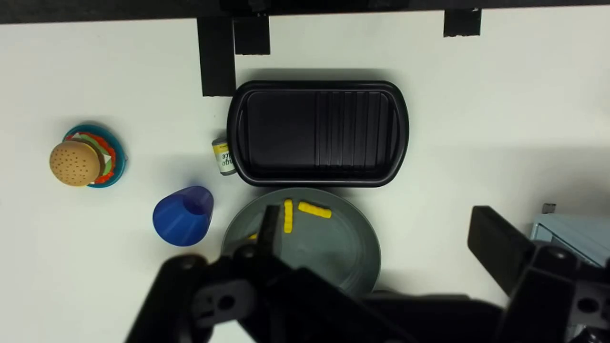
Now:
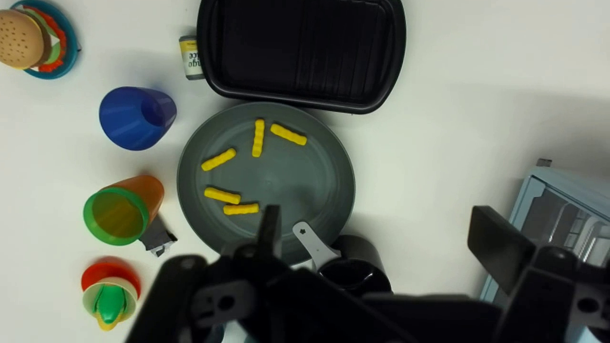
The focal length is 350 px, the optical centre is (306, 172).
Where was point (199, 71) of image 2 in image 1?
[231, 168]
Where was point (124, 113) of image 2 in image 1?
[170, 211]
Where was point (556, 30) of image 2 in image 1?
[542, 94]
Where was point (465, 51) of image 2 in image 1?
[463, 121]
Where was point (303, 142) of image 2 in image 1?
[328, 215]
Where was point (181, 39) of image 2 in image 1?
[213, 143]
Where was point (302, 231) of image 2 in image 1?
hidden
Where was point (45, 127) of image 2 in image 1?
[100, 226]
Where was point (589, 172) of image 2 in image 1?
[593, 211]
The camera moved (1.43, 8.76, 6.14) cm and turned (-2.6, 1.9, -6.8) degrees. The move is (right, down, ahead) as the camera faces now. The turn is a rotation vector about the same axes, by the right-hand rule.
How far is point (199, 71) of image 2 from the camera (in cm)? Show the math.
Same point in image 1: (231, 168)
Lens distortion: small
Corrected for the turn = (231, 168) rotated by (2.6, -1.9, 6.8) degrees = (221, 142)
Disparity in y = 142 - 71 = 71 px
Pixels from centre = 142 - 172 = -30 px
Depth = (focal length * move down - pixels from centre * move ahead) / disparity = (350 * 8.76 - (-30) * 6.14) / 71 = (3066 - (-184.2)) / 71 = 3250.2 / 71 = 45.8 cm
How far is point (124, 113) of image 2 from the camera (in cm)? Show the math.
Same point in image 1: (170, 211)
Lens distortion: small
Corrected for the turn = (170, 211) rotated by (2.6, -1.9, 6.8) degrees = (154, 178)
Disparity in y = 178 - 113 = 65 px
Pixels from centre = 178 - 172 = 6 px
Depth = (focal length * move down - pixels from centre * move ahead) / disparity = (350 * 8.76 - 6 * 6.14) / 65 = (3066 - 36.84) / 65 = 3029.16 / 65 = 46.6 cm
